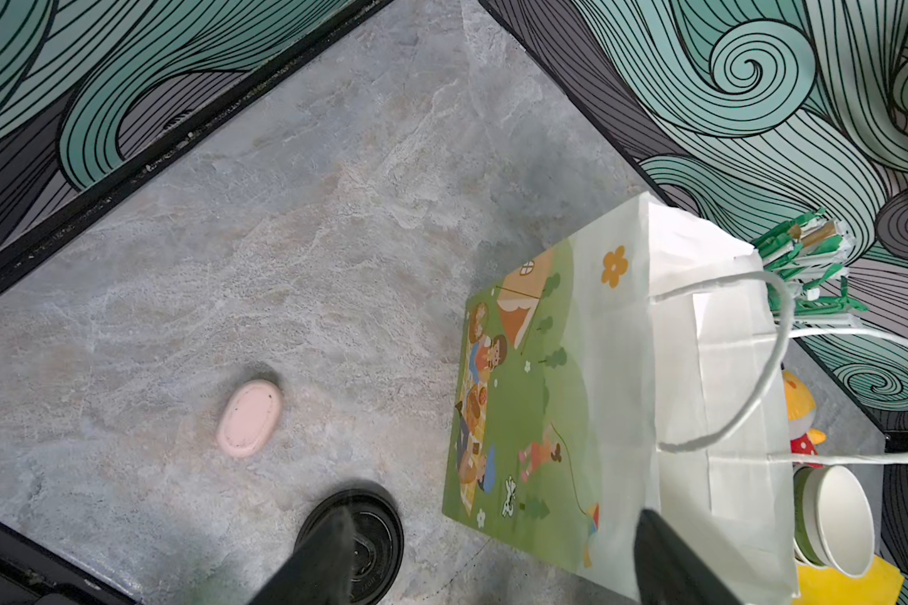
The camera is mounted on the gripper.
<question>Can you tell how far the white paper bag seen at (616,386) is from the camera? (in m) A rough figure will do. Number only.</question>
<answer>0.25</answer>
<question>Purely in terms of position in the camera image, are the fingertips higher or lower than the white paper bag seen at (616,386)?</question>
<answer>lower</answer>
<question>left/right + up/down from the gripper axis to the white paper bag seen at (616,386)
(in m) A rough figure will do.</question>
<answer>0.07 right, then 0.07 down</answer>
